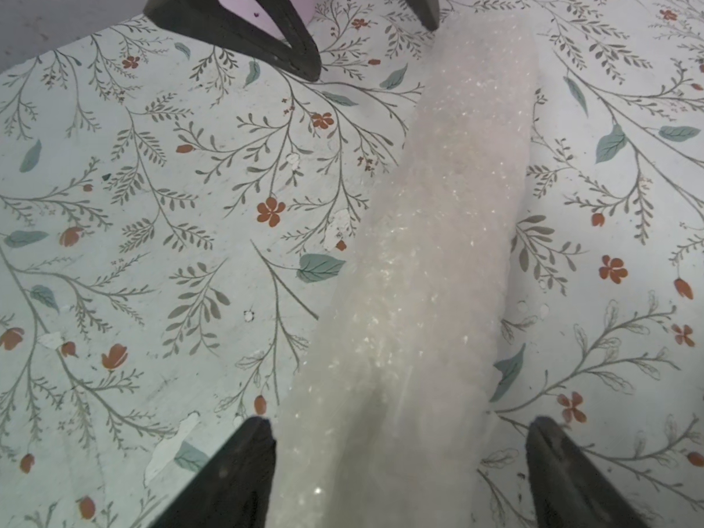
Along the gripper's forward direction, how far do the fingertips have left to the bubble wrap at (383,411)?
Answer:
0.031 m.
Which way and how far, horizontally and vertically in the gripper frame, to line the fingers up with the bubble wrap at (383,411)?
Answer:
0.007 m left, then 0.028 m down.
